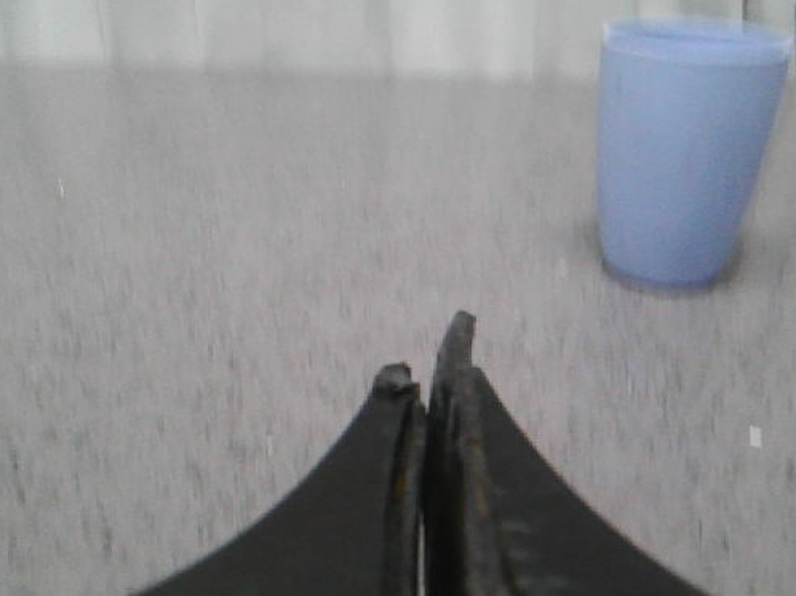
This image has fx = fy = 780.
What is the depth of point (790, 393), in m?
0.286
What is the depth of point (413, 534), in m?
0.086
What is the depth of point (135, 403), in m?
0.271
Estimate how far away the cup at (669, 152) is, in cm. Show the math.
Actual size ≈ 7.0 cm
Opposite edges: (596, 146), (763, 160)
Apparent size = √((763 - 596)² + (160 - 146)²) = 168 px
Depth = focal length × actual size / apparent size = 780 × 7.0 / 168 = 32.5 cm
